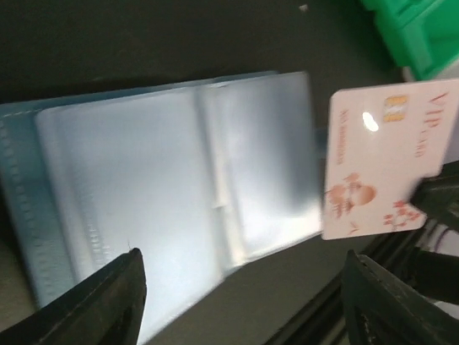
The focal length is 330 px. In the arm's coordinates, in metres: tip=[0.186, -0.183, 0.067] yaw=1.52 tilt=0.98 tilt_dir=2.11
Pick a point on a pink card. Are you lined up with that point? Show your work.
Pink card: pixel (390, 132)
Spot straight below the gripper: (141, 244)
Error right in the image: about 0.072 m
Error up in the image: about 0.046 m
Image right, in the arm's axes = (cos(yaw), sin(yaw)) = (cos(1.52), sin(1.52)) = (0.051, 0.999)
Image up, in the arm's axes = (-sin(yaw), cos(yaw)) = (-0.999, 0.051)
Move = error right * image right + error up * image up = 0.072 * (0.051, 0.999) + 0.046 * (-0.999, 0.051) = (-0.042, 0.074) m
Goal = tip + move = (0.186, -0.183) + (-0.042, 0.074) = (0.144, -0.109) m
Distance to move = sqrt((-0.042)^2 + 0.074^2) = 0.085 m
Lined up (within 0.02 m)? 0.085 >= 0.02, so no
